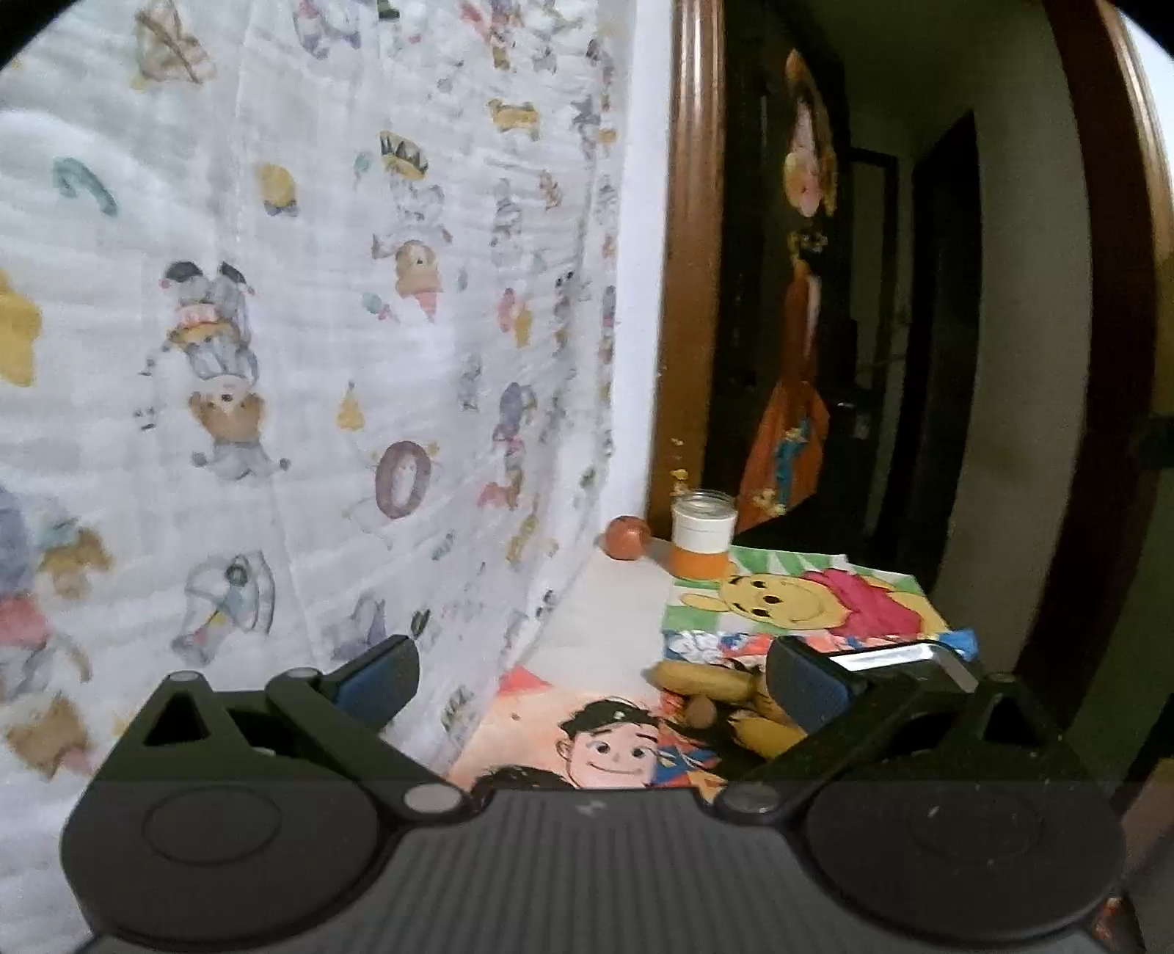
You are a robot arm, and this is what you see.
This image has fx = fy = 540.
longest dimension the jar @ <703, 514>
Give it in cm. 12.0cm
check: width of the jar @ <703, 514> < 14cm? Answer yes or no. yes
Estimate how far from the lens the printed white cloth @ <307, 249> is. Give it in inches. 6.1in
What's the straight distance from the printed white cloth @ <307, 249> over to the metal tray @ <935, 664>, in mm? 643mm
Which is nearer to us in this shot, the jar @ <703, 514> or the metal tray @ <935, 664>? the metal tray
